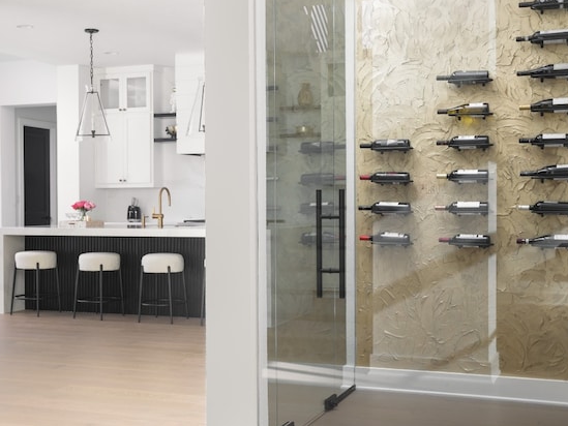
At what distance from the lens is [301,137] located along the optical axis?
152 inches

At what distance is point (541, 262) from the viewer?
3.36 metres

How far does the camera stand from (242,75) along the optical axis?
3628 mm

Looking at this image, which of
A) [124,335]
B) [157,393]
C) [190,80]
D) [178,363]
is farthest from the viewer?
[190,80]

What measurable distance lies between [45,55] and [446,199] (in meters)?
7.40

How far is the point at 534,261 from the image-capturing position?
337 cm

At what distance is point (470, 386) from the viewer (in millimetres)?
3390

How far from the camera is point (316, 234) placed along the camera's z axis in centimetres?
398

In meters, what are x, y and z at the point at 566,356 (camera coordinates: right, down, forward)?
(1.19, 0.60, 3.32)

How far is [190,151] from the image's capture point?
32.6 ft

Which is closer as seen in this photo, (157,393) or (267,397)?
(267,397)

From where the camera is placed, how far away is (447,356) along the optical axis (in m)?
3.44

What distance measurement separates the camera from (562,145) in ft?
11.0

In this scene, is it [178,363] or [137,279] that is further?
[137,279]

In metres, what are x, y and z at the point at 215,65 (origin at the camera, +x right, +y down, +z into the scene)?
(-0.32, -0.68, 3.66)

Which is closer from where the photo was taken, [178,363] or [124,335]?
[178,363]

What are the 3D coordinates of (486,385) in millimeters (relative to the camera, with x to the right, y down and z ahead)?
(870, 739, 3394)

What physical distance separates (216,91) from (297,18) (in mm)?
541

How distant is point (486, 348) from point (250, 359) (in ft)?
3.48

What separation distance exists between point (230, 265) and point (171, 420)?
1.09 meters

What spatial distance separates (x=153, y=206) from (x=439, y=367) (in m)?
7.71

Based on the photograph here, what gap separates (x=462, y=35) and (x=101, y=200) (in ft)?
26.7

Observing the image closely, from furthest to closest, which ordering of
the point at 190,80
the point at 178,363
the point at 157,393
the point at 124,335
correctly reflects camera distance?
1. the point at 190,80
2. the point at 124,335
3. the point at 178,363
4. the point at 157,393
